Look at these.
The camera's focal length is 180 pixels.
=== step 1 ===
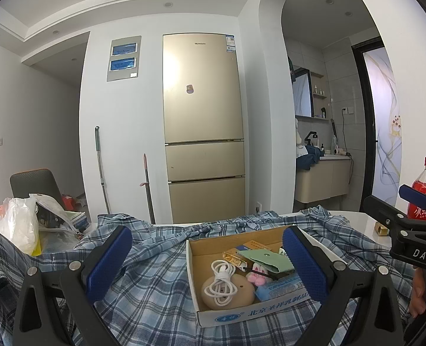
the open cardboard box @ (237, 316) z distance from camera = 0.17 meters
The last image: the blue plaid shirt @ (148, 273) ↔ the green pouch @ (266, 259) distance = 0.21 meters
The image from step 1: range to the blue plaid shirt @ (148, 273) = 0.28 meters
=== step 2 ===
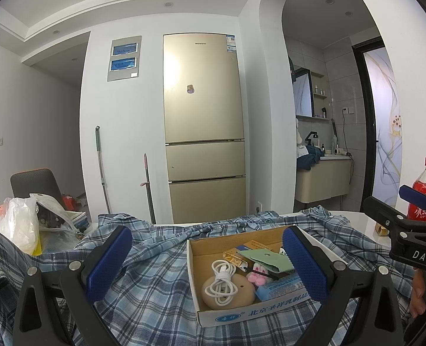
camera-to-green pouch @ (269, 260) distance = 0.25 meters
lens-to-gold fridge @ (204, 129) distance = 1.14 meters
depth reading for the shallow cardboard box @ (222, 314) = 0.16 meters
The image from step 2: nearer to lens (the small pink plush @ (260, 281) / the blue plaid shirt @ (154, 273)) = The small pink plush
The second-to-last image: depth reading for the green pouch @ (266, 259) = 0.25 meters
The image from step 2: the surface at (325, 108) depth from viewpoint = 1.84 meters
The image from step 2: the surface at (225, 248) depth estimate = 0.35 meters
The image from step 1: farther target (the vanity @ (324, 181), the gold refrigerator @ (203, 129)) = The vanity
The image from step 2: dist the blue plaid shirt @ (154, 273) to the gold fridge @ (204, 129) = 0.98 meters
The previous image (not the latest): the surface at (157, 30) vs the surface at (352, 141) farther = The surface at (352, 141)
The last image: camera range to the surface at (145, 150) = 1.57 meters
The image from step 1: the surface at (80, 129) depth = 1.40 meters
